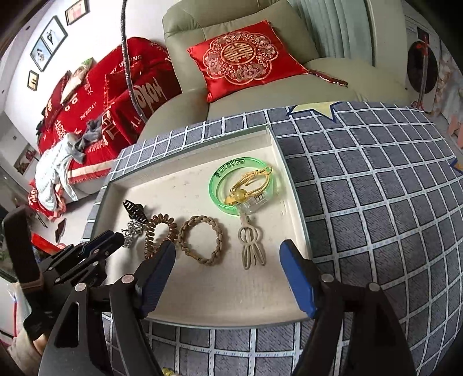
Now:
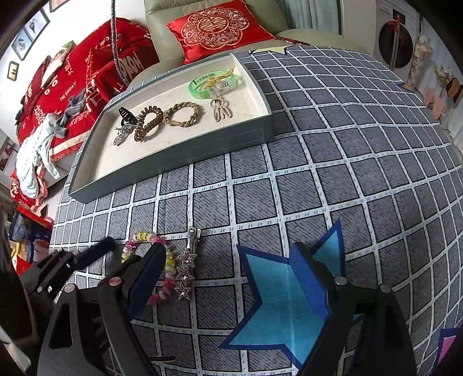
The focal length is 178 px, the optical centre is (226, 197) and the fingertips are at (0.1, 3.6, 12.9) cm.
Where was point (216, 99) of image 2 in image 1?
[246, 227]
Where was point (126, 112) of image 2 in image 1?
[132, 206]
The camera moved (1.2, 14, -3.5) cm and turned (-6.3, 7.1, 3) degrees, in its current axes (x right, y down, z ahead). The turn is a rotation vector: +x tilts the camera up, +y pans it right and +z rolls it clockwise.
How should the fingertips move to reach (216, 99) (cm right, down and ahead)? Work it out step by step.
Match in image 1: (246, 227)
Lens distortion: too large to triangulate
Depth by eye ~ 21.4 cm
Right of the camera ~ -1.4 cm
Down from the camera ~ -13.1 cm
From the fingertips = (right, down, depth) - fingertips = (-1.4, -13.1, 21.4) - (0.1, 3.6, 12.9) = (-1.5, -16.7, 8.5) cm
Between the fingers? no
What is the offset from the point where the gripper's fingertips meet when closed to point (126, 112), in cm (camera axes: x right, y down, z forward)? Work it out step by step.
Match in image 1: (132, 206)
Lens distortion: too large to triangulate
Depth by eye ~ 23.8 cm
Right of the camera ~ -16.8 cm
Down from the camera ~ -14.3 cm
From the fingertips = (right, down, depth) - fingertips = (-16.8, -14.3, 23.8) - (0.1, 3.6, 12.9) = (-16.9, -17.9, 10.9) cm
Between the fingers? no
